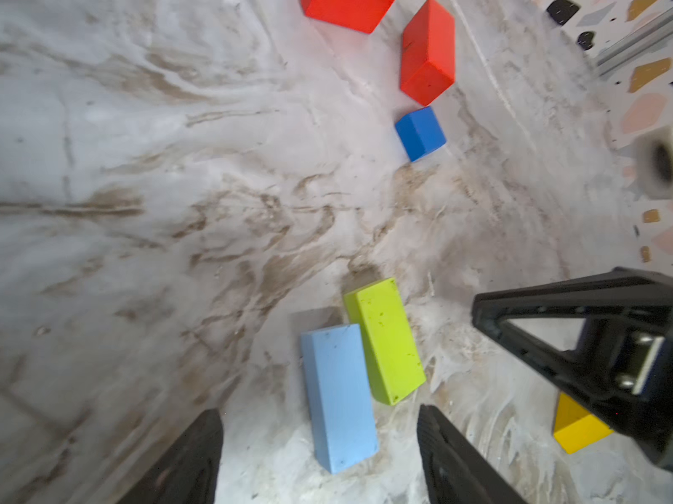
To separate the yellow cube seen at 578,429 from the blue cube seen at 418,128 by inserting the gripper between them, on which side of the blue cube seen at 418,128 does it enter in the image, right or left?
a: left
b: right
b
Sweeping your eyes across from the right edge, would the yellow cube seen at 578,429 be seen after or before the midpoint?
a: before
b: after
a
If this were one lens of a stereo pair, which would show the larger disparity between left and right images: the lime-green brick seen at 373,305 or the yellow cube seen at 578,429?
a: the yellow cube
b: the lime-green brick
b
